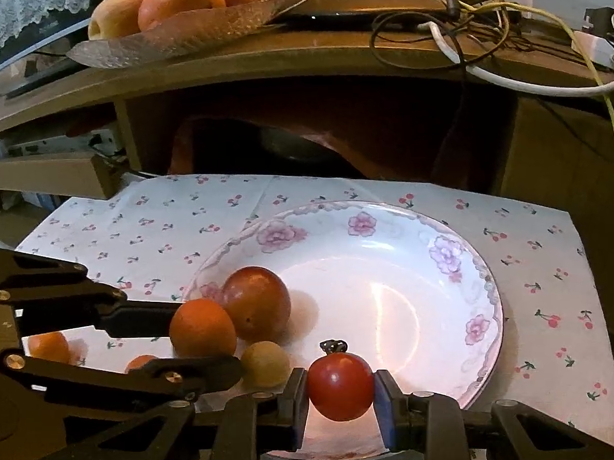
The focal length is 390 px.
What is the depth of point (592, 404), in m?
0.176
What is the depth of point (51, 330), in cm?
13.3
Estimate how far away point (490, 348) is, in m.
0.176
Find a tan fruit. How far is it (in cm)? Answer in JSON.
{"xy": [113, 18], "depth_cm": 25.7}
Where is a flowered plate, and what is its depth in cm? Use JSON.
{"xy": [384, 279], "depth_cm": 24.6}
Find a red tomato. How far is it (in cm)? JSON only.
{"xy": [340, 379], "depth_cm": 13.8}
